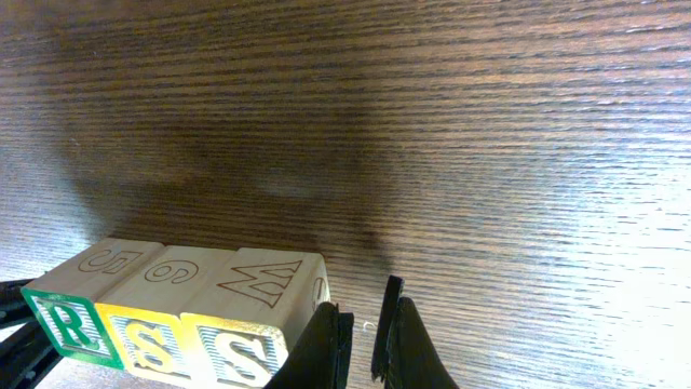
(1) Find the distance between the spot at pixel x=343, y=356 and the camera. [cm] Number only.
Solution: 8.4
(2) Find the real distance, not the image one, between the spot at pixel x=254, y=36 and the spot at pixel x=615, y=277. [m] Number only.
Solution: 0.107
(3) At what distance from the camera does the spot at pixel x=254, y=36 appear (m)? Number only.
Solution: 0.085
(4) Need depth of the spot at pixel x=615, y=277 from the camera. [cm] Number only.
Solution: 8.5
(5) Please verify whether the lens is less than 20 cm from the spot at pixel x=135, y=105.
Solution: Yes
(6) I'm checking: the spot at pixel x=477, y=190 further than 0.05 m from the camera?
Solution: Yes
